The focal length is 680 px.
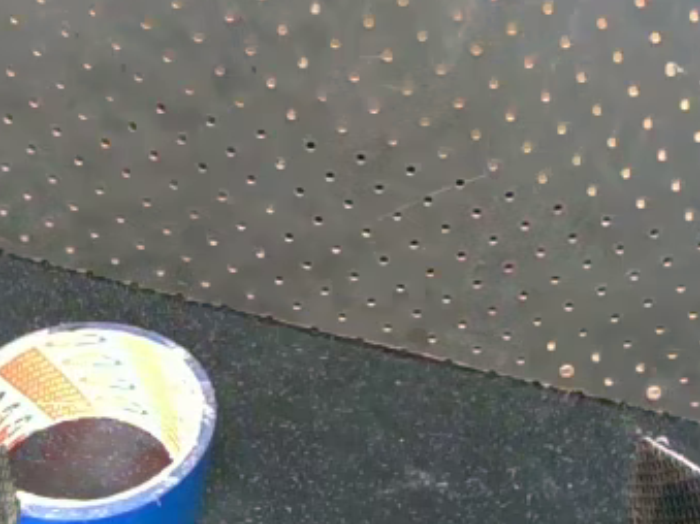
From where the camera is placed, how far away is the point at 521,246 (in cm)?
35.8

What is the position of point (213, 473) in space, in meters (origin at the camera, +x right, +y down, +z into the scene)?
(-0.058, 0.089, 0.284)

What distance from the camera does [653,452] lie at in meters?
0.095

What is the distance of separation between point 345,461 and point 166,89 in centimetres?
19.8

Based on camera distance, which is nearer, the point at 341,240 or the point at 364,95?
the point at 364,95

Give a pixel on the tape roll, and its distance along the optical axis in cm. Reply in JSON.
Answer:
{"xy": [79, 454], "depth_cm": 27.4}

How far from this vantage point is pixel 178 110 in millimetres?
335

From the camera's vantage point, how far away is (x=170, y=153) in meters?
0.344

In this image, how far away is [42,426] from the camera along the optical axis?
0.268 m

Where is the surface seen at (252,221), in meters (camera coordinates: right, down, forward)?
(-0.052, -0.022, 0.358)

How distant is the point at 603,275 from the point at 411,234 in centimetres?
10.4

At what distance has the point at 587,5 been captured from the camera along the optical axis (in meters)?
0.306

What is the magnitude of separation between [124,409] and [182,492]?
0.069 meters

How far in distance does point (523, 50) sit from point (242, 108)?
137mm

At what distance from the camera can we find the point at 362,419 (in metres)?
0.333

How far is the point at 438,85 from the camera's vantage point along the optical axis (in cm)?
32.4

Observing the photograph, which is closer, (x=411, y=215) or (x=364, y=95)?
(x=364, y=95)
